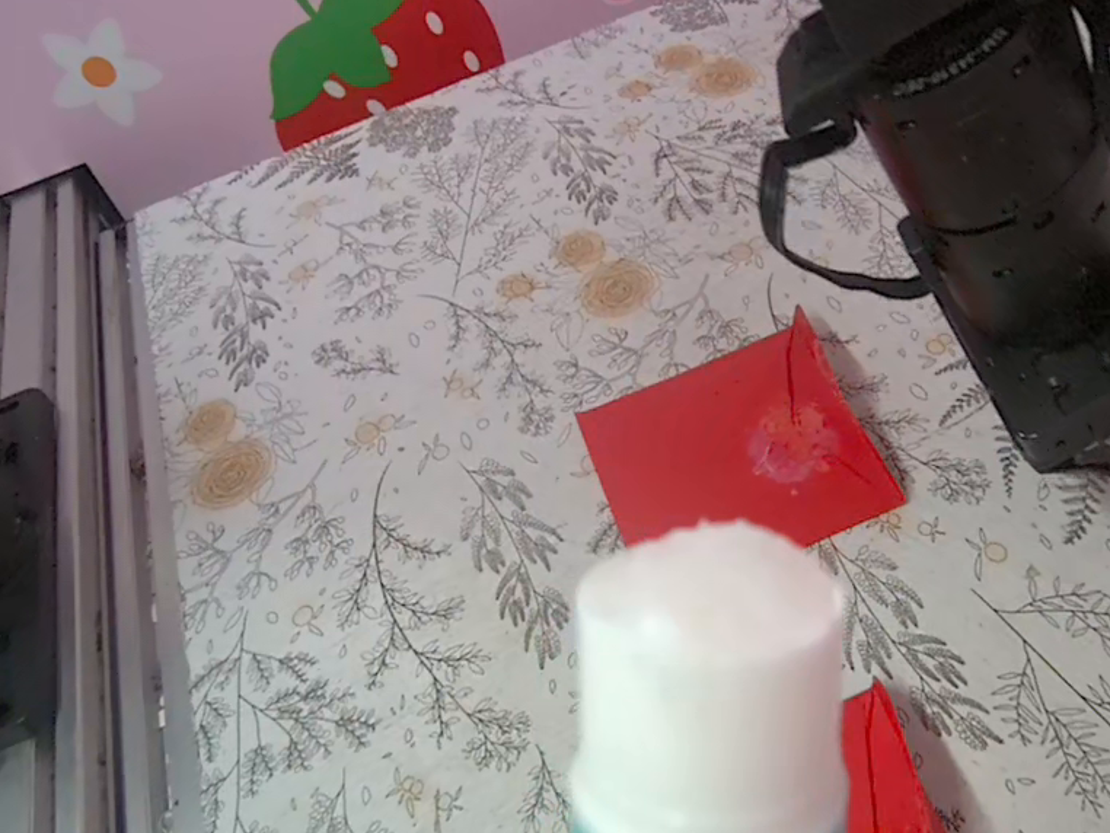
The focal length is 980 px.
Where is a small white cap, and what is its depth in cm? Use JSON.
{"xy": [708, 782], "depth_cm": 6.0}
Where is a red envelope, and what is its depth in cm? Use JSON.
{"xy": [737, 443], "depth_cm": 42.9}
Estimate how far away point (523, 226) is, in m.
0.551
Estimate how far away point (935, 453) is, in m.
0.410
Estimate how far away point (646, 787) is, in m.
0.061
